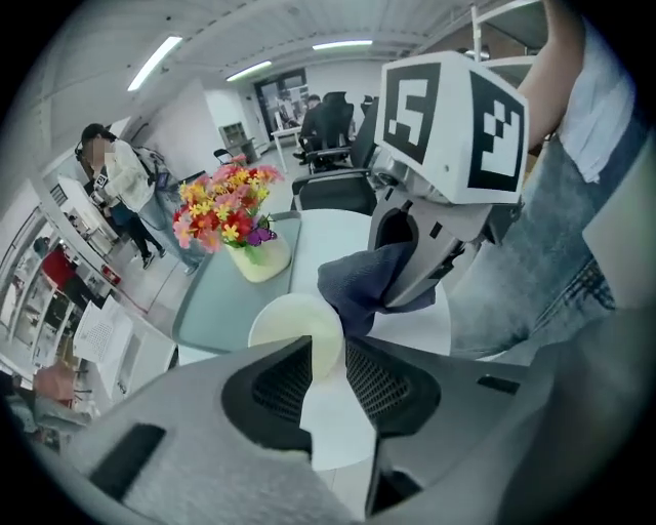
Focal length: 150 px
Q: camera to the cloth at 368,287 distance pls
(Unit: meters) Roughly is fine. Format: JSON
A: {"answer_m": 0.13}
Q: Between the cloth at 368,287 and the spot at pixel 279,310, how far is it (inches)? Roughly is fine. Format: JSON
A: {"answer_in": 3}
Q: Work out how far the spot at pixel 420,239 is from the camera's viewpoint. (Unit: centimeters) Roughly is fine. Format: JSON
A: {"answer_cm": 10}
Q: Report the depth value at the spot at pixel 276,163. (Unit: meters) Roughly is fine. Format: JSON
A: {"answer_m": 3.10}
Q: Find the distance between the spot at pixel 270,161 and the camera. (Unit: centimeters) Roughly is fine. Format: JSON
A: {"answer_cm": 334}
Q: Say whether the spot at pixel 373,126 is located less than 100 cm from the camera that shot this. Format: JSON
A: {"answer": true}
